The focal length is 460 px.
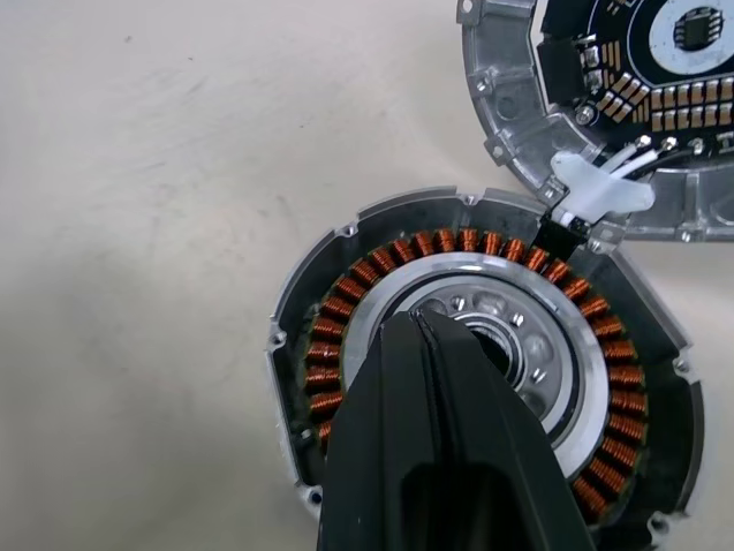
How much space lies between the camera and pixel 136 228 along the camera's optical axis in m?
0.15

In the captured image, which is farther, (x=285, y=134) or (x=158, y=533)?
(x=285, y=134)

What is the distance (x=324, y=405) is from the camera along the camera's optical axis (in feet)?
0.33

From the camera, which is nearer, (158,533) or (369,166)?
(158,533)

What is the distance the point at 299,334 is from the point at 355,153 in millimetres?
89

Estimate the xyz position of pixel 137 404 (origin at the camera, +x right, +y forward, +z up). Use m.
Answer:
(-0.062, 0.122, -0.035)

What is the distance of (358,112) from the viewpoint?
18.4cm

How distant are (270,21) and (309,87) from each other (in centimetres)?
5.6

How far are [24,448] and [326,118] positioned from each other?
14.6 centimetres

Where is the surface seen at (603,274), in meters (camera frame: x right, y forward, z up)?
(0.060, 0.117, 0.000)

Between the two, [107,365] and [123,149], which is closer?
[107,365]

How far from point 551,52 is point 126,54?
19.2 centimetres

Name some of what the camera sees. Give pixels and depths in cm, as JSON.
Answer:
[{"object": "motor housing", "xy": [538, 349], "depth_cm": 10.5}]

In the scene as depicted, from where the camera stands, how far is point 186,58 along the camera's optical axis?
204 millimetres

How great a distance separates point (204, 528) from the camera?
107 millimetres

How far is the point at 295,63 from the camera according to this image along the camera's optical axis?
0.20 metres

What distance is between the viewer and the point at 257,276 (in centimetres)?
14.3

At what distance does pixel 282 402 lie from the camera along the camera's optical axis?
0.09 m
